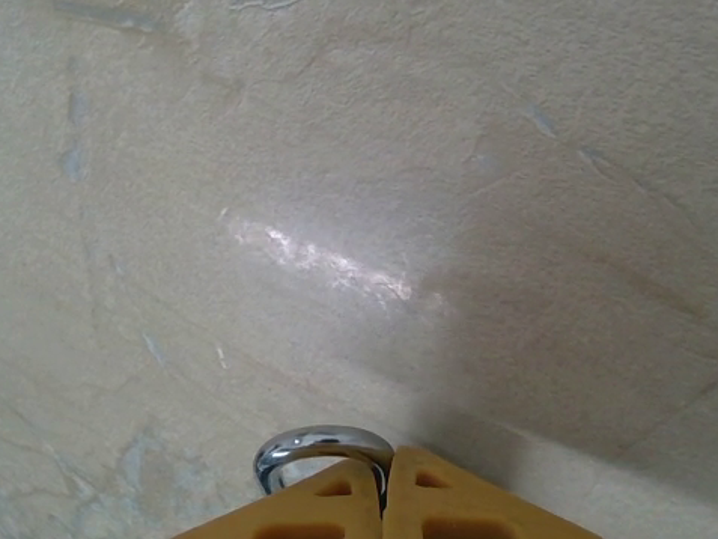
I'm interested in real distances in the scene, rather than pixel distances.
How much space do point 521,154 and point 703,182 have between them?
0.082 ft

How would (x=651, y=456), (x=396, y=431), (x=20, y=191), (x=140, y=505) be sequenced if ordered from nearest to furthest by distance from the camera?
(x=651, y=456), (x=396, y=431), (x=20, y=191), (x=140, y=505)

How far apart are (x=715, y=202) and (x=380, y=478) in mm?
60

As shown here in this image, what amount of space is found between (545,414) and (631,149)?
0.152ft

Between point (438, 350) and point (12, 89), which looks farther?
point (12, 89)

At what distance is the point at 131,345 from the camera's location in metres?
0.140

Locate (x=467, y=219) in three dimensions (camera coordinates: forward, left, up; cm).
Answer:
(9.5, -1.7, 0.8)

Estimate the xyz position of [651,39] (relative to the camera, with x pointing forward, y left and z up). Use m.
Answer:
(0.076, -0.038, 0.030)

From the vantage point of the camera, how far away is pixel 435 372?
107 mm

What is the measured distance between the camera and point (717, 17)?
0.072 m

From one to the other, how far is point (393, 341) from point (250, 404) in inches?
1.57

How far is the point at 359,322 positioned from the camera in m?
0.111

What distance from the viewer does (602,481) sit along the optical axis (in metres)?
0.100

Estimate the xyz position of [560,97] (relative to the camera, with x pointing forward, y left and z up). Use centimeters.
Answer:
(8.3, -2.9, 2.5)

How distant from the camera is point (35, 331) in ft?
0.503

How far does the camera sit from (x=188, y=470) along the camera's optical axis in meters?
0.146

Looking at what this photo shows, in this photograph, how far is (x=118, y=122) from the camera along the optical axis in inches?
4.69

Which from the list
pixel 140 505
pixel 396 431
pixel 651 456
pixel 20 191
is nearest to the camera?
pixel 651 456

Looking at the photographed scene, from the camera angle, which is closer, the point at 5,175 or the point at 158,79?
the point at 158,79

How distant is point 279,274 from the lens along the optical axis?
0.376ft

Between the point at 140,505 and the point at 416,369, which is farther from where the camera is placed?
the point at 140,505

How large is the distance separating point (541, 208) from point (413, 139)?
23mm

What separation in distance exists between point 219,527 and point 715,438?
0.075 meters
